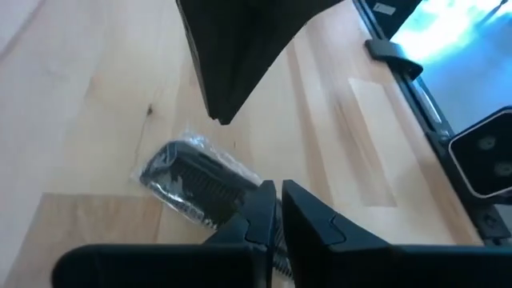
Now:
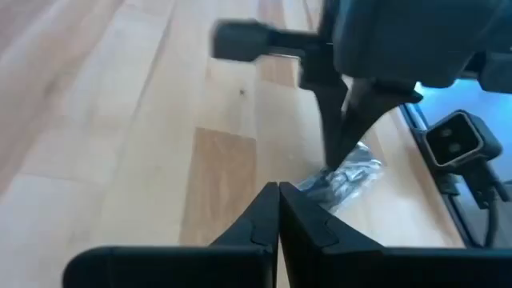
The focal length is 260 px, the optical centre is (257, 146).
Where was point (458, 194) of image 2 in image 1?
[509, 235]
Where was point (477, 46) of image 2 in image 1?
moved
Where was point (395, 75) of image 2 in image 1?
moved
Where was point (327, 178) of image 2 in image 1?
hidden
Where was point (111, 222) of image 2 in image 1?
out of view
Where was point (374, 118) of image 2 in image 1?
moved
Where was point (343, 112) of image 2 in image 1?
moved
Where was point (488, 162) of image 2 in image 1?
out of view
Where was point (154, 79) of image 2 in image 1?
out of view
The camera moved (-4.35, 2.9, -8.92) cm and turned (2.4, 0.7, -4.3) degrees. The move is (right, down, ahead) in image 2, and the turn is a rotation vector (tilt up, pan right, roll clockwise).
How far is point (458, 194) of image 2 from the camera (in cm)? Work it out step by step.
Match in image 1: (509, 235)
Lens distortion: small
Corrected for the turn = (509, 235) rotated by (-2.4, -0.7, 4.3) degrees = (499, 265)
Disparity in y = 265 - 194 = 71 px
Pixels from centre = 265 - 146 = 119 px
Depth = (focal length * move down - pixels from centre * move ahead) / disparity = (260 * 2.9 - 119 * (-8.92)) / 71 = (754 - (-1061.48)) / 71 = 1815.48 / 71 = 25.6 cm
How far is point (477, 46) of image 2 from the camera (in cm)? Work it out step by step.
Match in image 1: it moved, so can't triangulate
Estimated depth: about 9.2 cm
